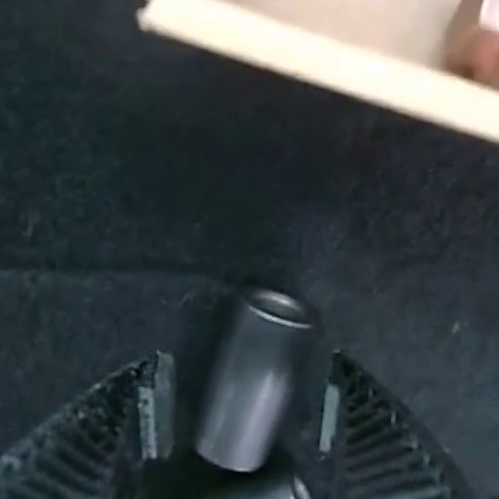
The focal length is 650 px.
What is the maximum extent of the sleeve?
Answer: 3.8 cm
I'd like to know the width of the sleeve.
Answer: 1.8 cm
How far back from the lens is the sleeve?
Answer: 13.2 cm
